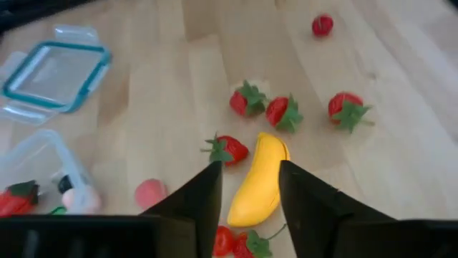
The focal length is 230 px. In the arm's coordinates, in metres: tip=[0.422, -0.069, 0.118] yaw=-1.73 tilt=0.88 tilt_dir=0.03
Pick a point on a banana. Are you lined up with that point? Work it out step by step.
Banana: at (256, 199)
Where the gripper would land if it went straight down: (270, 211)
Gap right in the picture ≈ -0.010 m
Gap up in the picture ≈ 0.008 m
Picture right, in the arm's axes = (cos(yaw), sin(yaw)) = (cos(-1.73), sin(-1.73)) = (-0.159, -0.987)
Picture up, in the arm's axes = (-sin(yaw), cos(yaw)) = (0.987, -0.159)
Move = gap right * picture right + gap up * picture up = -0.010 * (-0.159, -0.987) + 0.008 * (0.987, -0.159) = (0.009, 0.009) m
Goal = tip + move = (0.422, -0.069) + (0.009, 0.009) = (0.431, -0.060) m
Length of the move = sqrt(0.009^2 + 0.009^2) = 0.013 m
Lined up (within 0.02 m)? 0.013 < 0.02, so yes
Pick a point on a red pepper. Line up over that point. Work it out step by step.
Red pepper: at (19, 196)
Where the gripper would land if it went straight down: (270, 211)
Gap right in the picture ≈ -0.268 m
Gap up in the picture ≈ 0.024 m
Picture right, in the arm's axes = (cos(yaw), sin(yaw)) = (cos(-1.73), sin(-1.73)) = (-0.159, -0.987)
Picture up, in the arm's axes = (-sin(yaw), cos(yaw)) = (0.987, -0.159)
Move = gap right * picture right + gap up * picture up = -0.268 * (-0.159, -0.987) + 0.024 * (0.987, -0.159) = (0.066, 0.261) m
Goal = tip + move = (0.422, -0.069) + (0.066, 0.261) = (0.488, 0.192) m
Length of the move = sqrt(0.066^2 + 0.261^2) = 0.269 m
Lined up before moving (within 0.02 m)? 0.269 >= 0.02, so no
